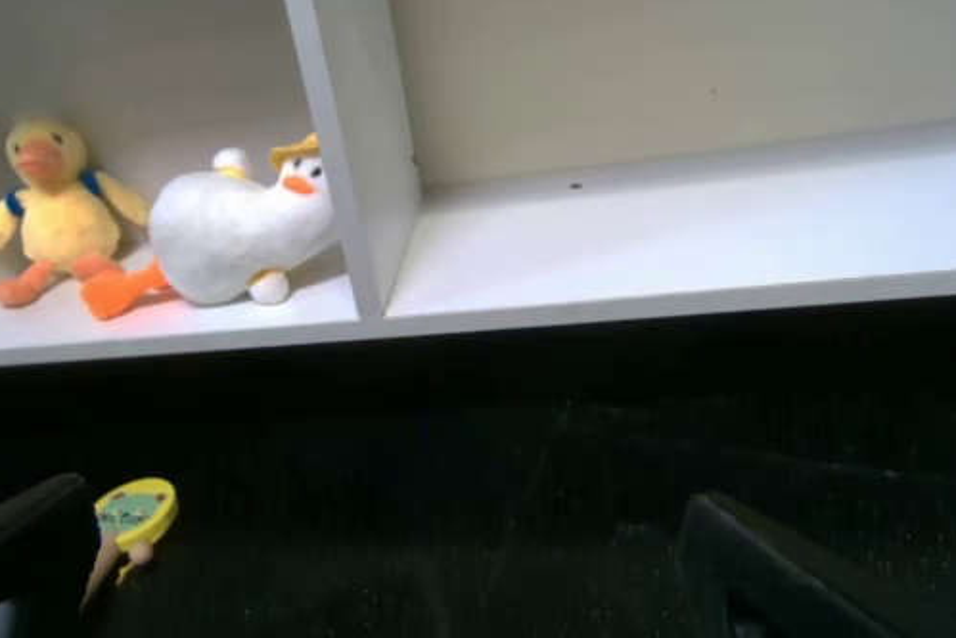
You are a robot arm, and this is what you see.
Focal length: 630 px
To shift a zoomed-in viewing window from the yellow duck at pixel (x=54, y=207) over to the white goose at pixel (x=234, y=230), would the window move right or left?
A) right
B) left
A

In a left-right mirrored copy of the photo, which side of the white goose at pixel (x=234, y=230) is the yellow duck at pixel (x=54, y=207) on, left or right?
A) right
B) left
A

